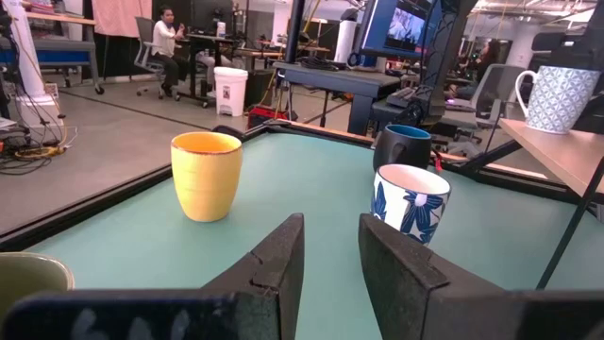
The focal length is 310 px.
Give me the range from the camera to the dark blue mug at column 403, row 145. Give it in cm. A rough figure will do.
About 46 cm.
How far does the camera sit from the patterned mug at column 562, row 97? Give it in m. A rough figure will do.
I'd say 0.49 m.
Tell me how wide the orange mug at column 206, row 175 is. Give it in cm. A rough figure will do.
I'd say 8 cm.
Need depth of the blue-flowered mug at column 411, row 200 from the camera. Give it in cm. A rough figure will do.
I'd say 31 cm.
